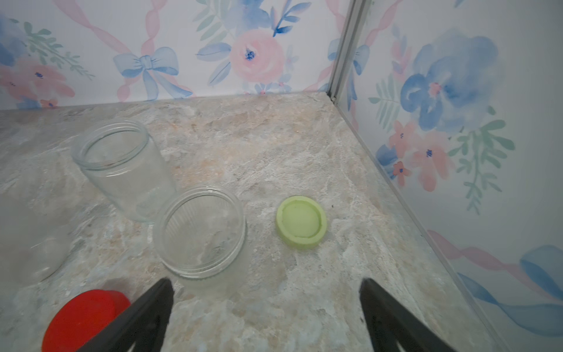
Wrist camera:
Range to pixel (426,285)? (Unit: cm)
27.4 cm
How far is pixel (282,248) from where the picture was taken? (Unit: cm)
29.3 cm
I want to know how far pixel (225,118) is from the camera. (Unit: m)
0.477 m
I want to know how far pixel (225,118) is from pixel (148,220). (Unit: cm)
27.1 cm
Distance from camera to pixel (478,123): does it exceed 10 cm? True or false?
true
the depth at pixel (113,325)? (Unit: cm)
6.6 cm
